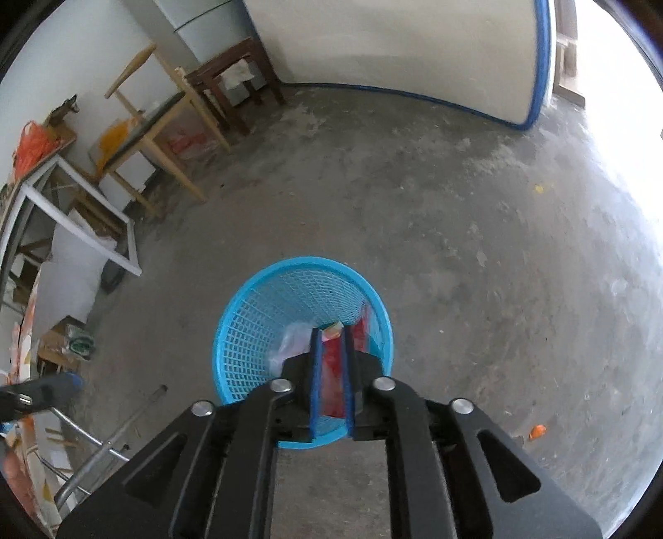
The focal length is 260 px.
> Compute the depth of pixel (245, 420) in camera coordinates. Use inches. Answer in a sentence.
From where the picture was taken, pixel (245, 420) is about 2.4 in away.
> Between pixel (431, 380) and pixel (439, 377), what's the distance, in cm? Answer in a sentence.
Measured in 3D, the distance from pixel (431, 380) to pixel (439, 377) is 1.6 cm.
